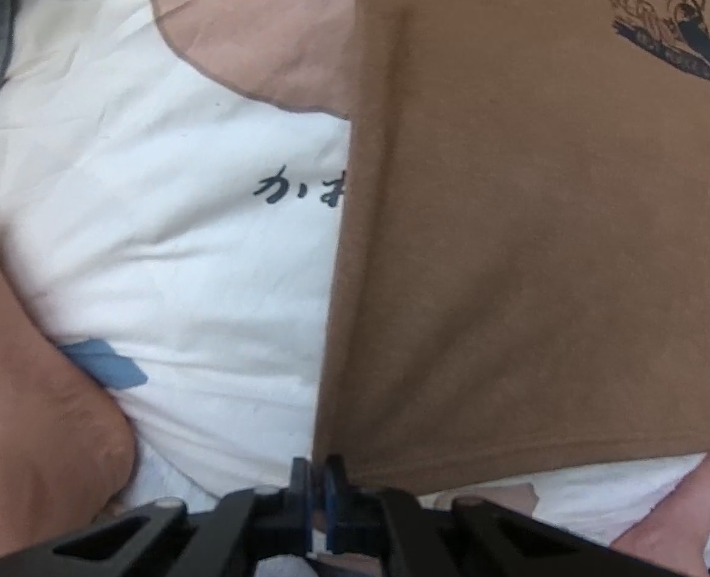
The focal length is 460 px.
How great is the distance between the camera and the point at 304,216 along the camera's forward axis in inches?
8.98

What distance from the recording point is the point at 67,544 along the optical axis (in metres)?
0.06

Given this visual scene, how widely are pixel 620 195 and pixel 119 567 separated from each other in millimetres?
235

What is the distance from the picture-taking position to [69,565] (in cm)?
5.0

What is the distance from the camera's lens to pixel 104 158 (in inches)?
8.26

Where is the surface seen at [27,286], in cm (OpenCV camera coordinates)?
(-19.2, -0.9, 21.6)

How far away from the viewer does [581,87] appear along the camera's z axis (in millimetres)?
186

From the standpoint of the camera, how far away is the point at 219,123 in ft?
0.70

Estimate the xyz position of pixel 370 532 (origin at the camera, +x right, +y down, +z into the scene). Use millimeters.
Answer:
(4, 54, 90)

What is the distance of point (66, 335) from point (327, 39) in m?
0.22

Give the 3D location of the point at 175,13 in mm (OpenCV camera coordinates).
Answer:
(-92, -156, 200)

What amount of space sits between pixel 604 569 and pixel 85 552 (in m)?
0.09

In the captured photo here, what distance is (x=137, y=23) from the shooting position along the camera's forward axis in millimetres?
198

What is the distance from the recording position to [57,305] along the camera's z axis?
0.22 meters

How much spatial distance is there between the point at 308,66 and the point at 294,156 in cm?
5.0

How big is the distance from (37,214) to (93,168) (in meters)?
0.04

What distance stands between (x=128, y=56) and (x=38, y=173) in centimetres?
8.2

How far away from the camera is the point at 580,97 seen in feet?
0.61
